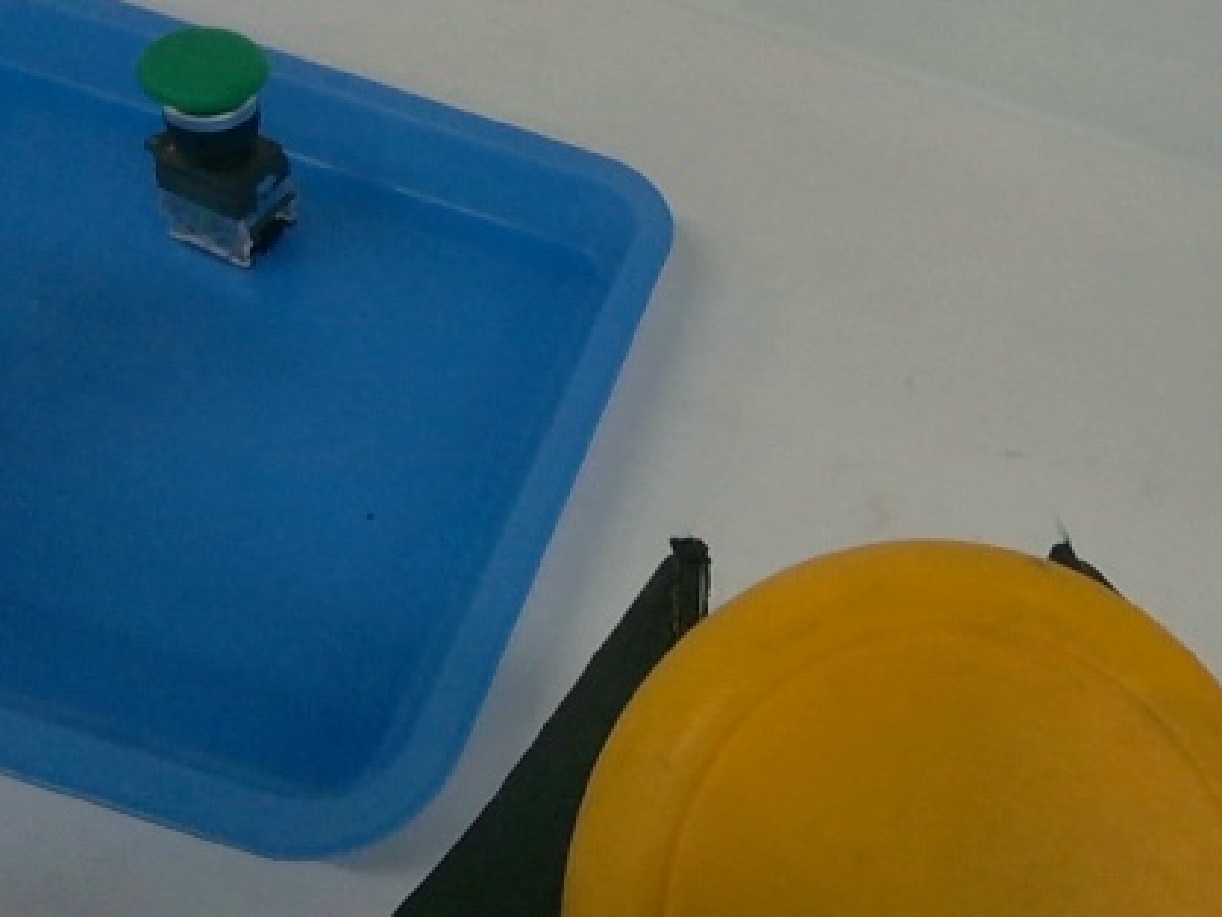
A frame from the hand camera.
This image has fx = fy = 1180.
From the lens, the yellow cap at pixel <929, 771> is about 6.5 cm away.
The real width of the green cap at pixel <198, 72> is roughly 3.7 cm.
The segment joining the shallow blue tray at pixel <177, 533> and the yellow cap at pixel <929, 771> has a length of 32.9 cm.
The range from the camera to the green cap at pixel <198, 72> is 35.6 cm.
